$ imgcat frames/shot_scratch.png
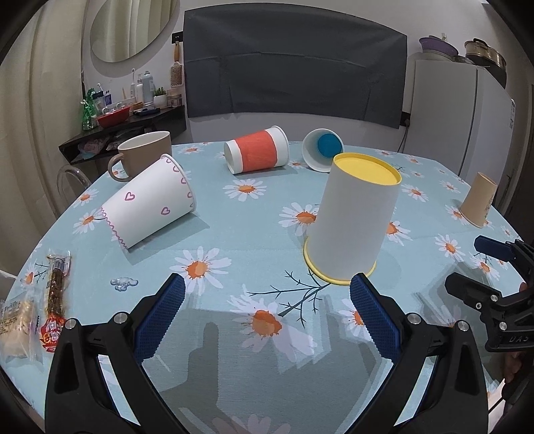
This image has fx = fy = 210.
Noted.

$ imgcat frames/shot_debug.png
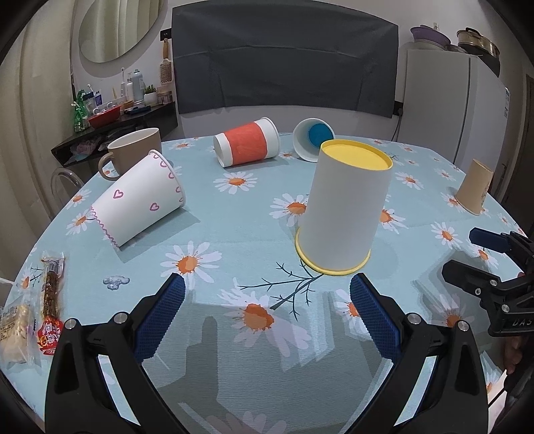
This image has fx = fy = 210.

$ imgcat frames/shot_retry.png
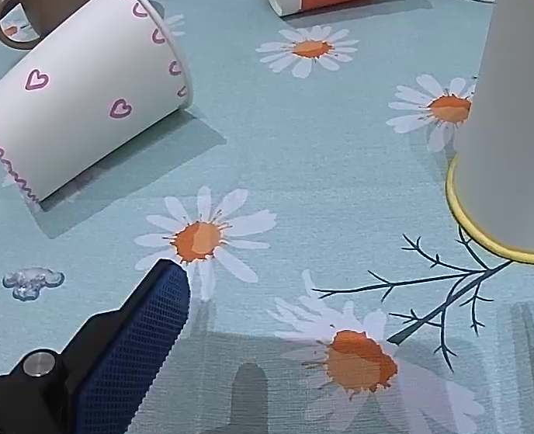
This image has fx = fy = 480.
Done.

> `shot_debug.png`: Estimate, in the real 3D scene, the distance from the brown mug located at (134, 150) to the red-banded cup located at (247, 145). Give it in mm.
approx. 179 millimetres
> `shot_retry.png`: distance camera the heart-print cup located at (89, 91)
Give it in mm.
approx. 184 millimetres
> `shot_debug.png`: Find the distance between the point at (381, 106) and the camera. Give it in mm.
approx. 882 millimetres
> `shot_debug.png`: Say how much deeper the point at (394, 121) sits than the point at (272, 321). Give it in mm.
approx. 809 millimetres
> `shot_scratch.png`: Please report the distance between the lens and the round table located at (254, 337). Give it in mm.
approx. 123 millimetres
